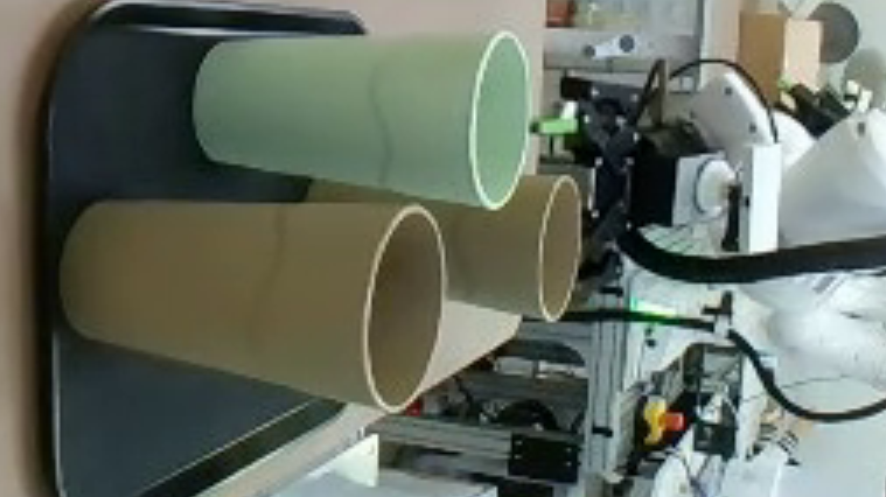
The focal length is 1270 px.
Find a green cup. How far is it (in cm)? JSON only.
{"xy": [414, 117], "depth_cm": 58.4}
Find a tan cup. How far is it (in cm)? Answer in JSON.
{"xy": [316, 299], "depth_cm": 49.8}
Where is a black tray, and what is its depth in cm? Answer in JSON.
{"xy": [145, 432], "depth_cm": 64.1}
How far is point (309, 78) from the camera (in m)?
0.61
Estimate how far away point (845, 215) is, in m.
0.91
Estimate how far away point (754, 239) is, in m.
0.85
